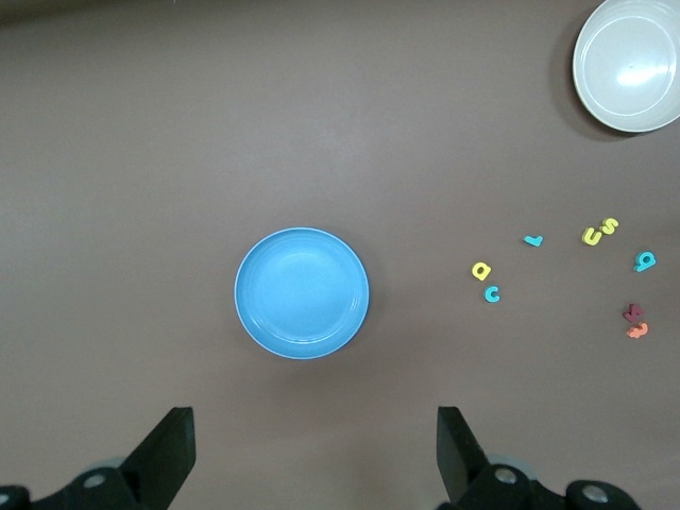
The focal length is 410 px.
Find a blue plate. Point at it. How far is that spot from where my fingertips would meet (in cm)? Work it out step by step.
Where the fingertips would meet: at (317, 415), depth: about 16.4 cm
Blue plate: at (301, 287), depth: about 62.5 cm
Forward = object depth - fingertip depth = 62.5 - 16.4 = 46.1 cm
Right of the fingertips: about -5.3 cm
Down from the fingertips: about -2.0 cm
Distance = sqrt(forward^2 + right^2 + down^2) = sqrt(46.1^2 + (-5.3)^2 + (-2.0)^2) = 46.4 cm
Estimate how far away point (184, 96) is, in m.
0.594
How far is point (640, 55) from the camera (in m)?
0.596
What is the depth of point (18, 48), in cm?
58.1
